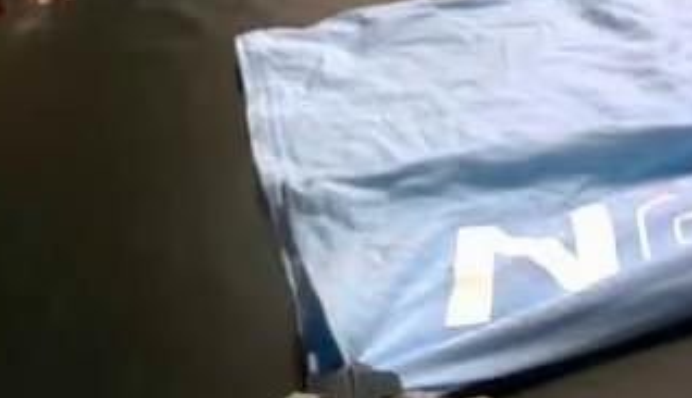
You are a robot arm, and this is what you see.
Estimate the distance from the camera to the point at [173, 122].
0.417 m
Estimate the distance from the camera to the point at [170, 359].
0.269 m
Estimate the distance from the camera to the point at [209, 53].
0.487 m
